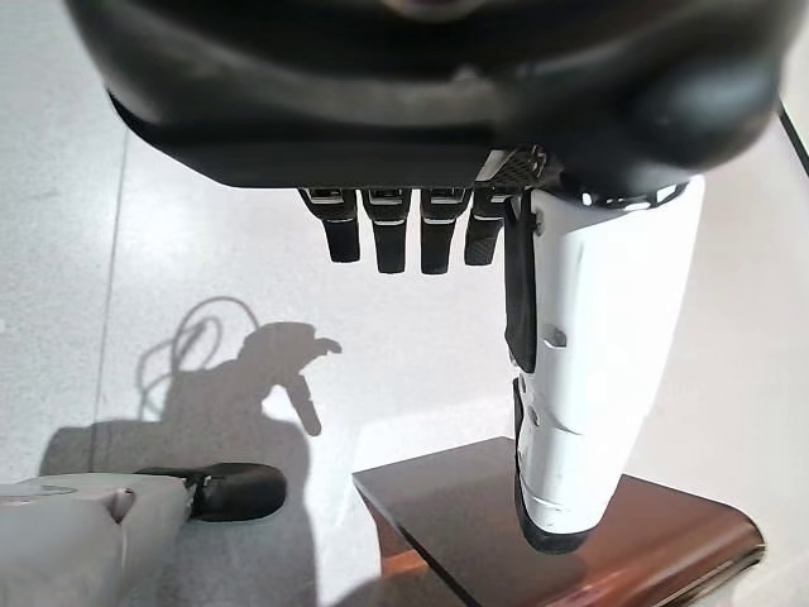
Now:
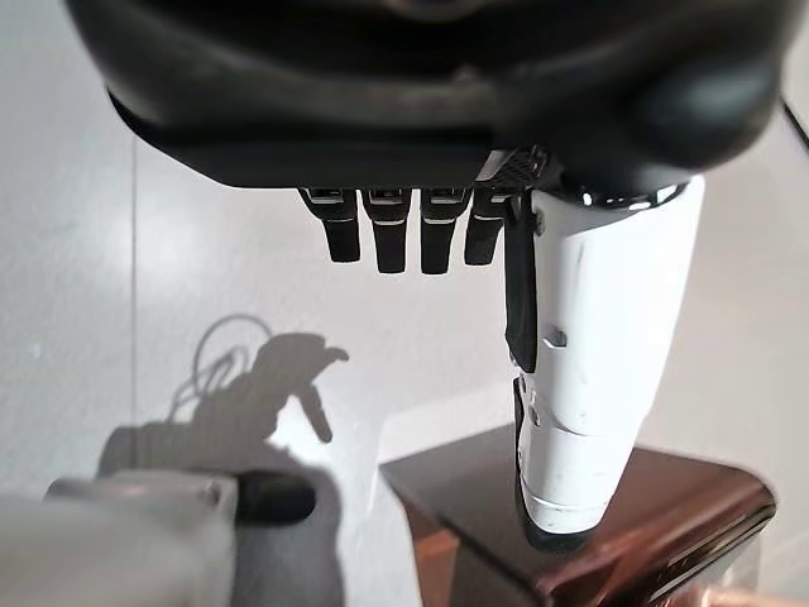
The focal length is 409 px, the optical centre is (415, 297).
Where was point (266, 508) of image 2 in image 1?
[230, 511]
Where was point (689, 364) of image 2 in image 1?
[676, 394]
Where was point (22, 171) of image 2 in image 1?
[5, 133]
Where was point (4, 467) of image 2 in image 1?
out of view
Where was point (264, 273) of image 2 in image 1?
[252, 263]
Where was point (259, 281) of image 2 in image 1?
[246, 271]
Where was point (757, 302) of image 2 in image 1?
[748, 337]
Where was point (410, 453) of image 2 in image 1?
[387, 463]
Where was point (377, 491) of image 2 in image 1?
[348, 500]
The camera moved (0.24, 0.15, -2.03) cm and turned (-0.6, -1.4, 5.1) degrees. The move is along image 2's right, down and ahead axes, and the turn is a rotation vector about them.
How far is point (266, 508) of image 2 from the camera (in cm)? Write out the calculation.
Same point in image 1: (230, 511)
Lens distortion: small
Without the rotation = (230, 511) rotated by (0.6, 1.4, -5.1) degrees = (262, 518)
Disparity in y = 518 − 508 = 10 px
Pixels from centre = 518 − 297 = 221 px
Depth = (focal length × move down − pixels from centre × move ahead) ÷ disparity = (409 × 0.15 − 221 × (-2.03)) ÷ 10 = (61.35 − (-448.63)) ÷ 10 = 509.98 ÷ 10 = 51.0 cm
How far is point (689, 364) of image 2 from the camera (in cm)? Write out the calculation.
Same point in image 1: (676, 394)
Lens distortion: small
Without the rotation = (676, 394) rotated by (0.6, 1.4, -5.1) degrees = (697, 367)
Disparity in x = 697 − 689 = 8 px, too small to triangulate
Depth by eye ≈ 84.6 cm
